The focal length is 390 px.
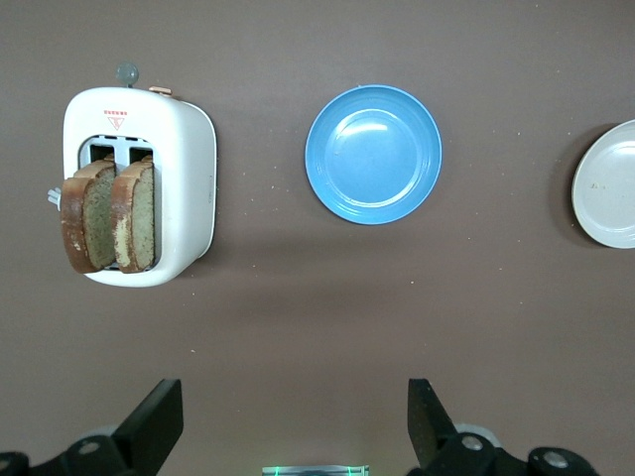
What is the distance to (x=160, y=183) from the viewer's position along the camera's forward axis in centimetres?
42.2

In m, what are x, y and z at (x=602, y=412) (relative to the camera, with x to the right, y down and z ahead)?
(0.514, 0.310, 0.696)

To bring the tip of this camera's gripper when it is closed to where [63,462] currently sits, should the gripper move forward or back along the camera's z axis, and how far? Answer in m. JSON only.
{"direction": "back", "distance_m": 0.066}

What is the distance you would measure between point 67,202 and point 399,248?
1.463ft

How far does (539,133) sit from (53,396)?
2.946 feet

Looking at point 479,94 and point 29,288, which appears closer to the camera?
point 479,94

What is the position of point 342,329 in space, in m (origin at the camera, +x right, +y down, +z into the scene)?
(0.036, 0.145, 0.640)

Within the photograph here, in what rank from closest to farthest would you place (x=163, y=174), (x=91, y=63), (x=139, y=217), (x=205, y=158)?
1. (x=139, y=217)
2. (x=163, y=174)
3. (x=205, y=158)
4. (x=91, y=63)

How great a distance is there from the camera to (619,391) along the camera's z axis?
0.688 m

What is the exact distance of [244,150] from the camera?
569 mm

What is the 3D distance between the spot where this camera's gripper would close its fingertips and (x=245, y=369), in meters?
0.522

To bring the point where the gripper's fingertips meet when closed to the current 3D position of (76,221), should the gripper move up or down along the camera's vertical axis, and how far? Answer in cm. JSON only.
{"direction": "up", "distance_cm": 8.1}

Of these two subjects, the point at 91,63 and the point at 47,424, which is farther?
the point at 47,424

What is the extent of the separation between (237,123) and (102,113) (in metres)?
0.198

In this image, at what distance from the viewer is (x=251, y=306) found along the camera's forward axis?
2.049ft

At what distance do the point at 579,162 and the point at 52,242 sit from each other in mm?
827

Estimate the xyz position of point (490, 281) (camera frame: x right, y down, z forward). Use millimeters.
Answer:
(279, 64, 631)

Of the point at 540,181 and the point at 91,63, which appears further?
the point at 540,181

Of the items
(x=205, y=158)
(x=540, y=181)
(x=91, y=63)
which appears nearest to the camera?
(x=205, y=158)

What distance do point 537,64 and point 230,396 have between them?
714 millimetres

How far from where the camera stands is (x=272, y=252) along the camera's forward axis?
60.6cm

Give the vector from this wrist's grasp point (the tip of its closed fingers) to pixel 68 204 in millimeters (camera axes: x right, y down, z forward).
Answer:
(-220, -97, 183)

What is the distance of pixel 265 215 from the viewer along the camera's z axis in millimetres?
592

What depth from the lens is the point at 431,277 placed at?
0.626 meters

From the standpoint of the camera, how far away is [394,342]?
0.649 meters

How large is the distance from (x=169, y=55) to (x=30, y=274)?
40.2 cm

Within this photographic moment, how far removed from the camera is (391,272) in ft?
2.037
